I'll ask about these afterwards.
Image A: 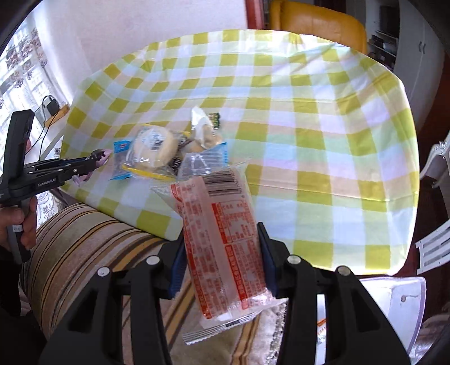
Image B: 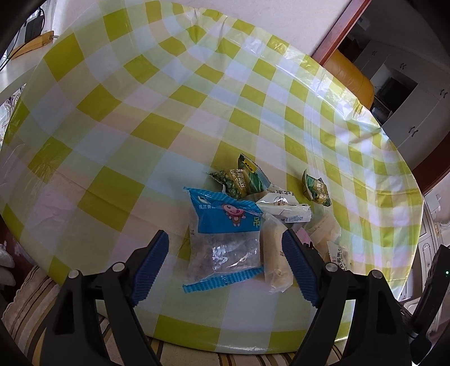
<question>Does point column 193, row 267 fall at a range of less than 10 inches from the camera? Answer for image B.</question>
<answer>yes</answer>
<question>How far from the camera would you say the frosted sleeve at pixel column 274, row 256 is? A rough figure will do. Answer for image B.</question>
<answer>6 inches</answer>
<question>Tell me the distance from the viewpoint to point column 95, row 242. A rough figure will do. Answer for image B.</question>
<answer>5 inches</answer>
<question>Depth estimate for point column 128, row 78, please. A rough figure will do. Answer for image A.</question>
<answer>19 inches</answer>
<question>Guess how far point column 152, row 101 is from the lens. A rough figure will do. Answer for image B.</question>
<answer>9 inches</answer>
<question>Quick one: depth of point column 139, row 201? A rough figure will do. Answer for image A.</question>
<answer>10 inches</answer>
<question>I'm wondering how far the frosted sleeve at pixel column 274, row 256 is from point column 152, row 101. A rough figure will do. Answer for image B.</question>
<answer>11 inches</answer>
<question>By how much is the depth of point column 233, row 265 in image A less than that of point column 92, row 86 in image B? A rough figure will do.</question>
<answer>3 inches</answer>
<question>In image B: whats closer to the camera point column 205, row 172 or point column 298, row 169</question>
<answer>point column 205, row 172</answer>
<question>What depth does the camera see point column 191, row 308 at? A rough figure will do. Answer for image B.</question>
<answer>5 inches</answer>
